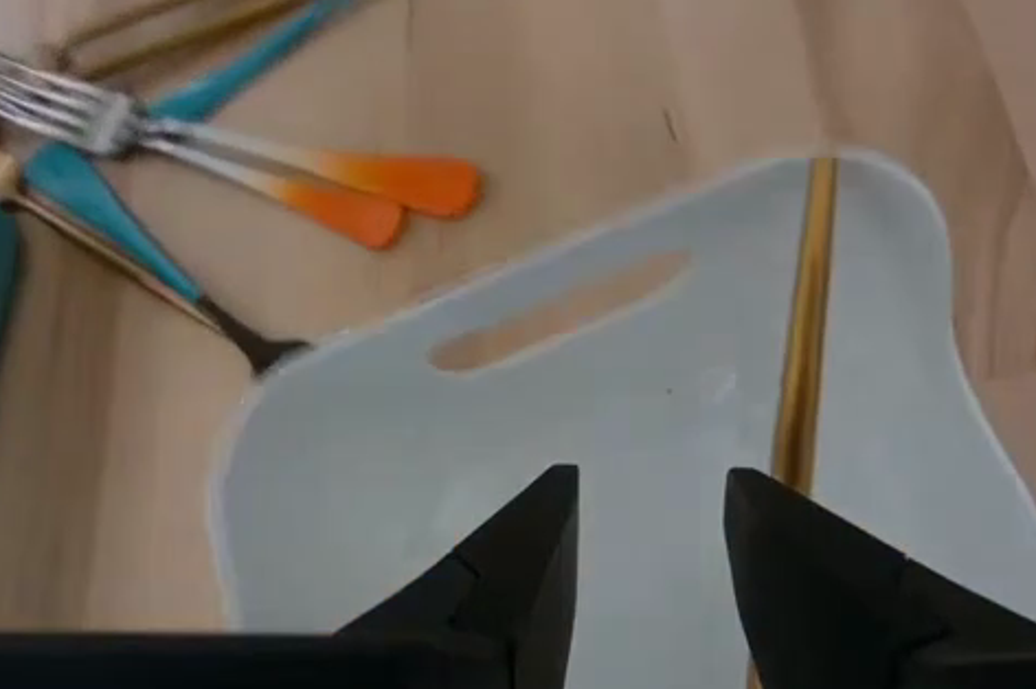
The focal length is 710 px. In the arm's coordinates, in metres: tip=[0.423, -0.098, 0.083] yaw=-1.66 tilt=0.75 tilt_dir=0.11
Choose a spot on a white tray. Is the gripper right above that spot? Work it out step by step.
White tray: pixel (387, 446)
Going straight down, the gripper lands at: (699, 576)
Gap right in the image: about -0.092 m
Gap up in the image: about 0.040 m
Image right, in the arm's axes = (cos(yaw), sin(yaw)) = (cos(-1.66), sin(-1.66)) = (-0.089, -0.996)
Image up, in the arm's axes = (-sin(yaw), cos(yaw)) = (0.996, -0.089)
Move = gap right * image right + gap up * image up = -0.092 * (-0.089, -0.996) + 0.040 * (0.996, -0.089) = (0.048, 0.088) m
New position = tip + move = (0.423, -0.098) + (0.048, 0.088) = (0.471, -0.010) m
Distance to move = sqrt(0.048^2 + 0.088^2) = 0.100 m
Lined up (within 0.02 m)? 0.100 >= 0.02, so no
